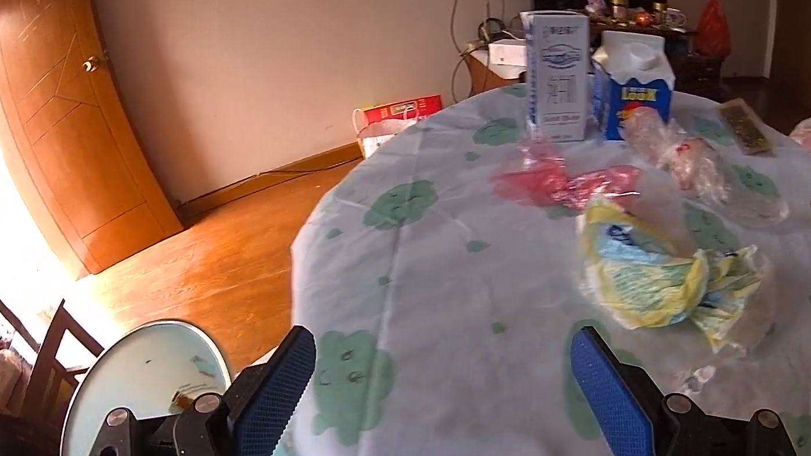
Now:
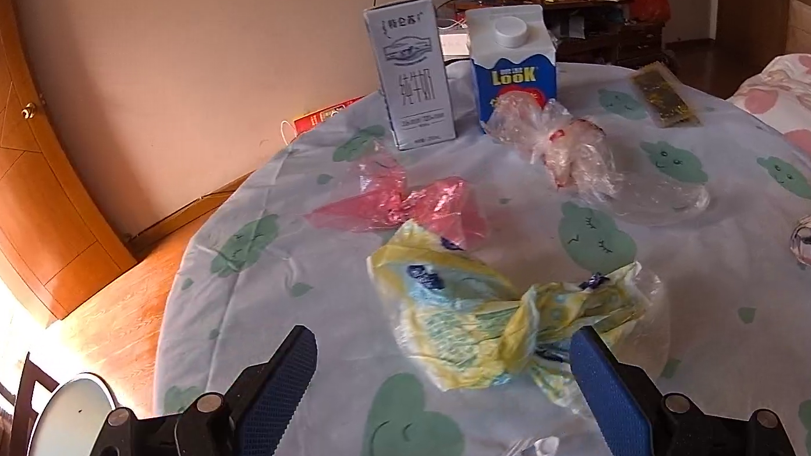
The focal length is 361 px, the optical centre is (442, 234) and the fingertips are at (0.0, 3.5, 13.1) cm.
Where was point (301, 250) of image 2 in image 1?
[466, 213]
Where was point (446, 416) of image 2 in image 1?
[629, 352]
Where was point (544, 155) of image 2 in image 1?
[670, 162]
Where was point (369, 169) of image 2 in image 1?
[532, 151]
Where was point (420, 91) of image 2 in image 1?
[563, 94]
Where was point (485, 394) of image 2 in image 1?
[655, 336]
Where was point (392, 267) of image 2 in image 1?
[596, 226]
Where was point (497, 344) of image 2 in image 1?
[679, 289]
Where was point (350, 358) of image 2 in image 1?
[539, 306]
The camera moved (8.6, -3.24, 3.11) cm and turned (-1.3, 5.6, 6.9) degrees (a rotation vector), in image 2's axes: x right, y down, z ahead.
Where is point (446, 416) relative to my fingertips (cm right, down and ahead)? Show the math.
Match in image 1: (629, 352)
Lens distortion: too large to triangulate
Depth ≈ 14.2 cm
Right of the camera ≈ 0.2 cm
Down from the camera ≈ 7.9 cm
From the fingertips = (right, down, depth) - fingertips = (0.2, 7.9, 14.2) - (0.0, 3.5, 13.1) = (0.2, 4.4, 1.1) cm
Between the fingers? no
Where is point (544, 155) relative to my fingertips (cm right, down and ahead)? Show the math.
Match in image 1: (670, 162)
Lens distortion: too large to triangulate
Depth ≈ 23.6 cm
Right of the camera ≈ 7.0 cm
Down from the camera ≈ -5.4 cm
From the fingertips = (right, down, depth) - fingertips = (7.0, -5.4, 23.6) - (0.0, 3.5, 13.1) = (7.0, -8.9, 10.5) cm
Between the fingers? no
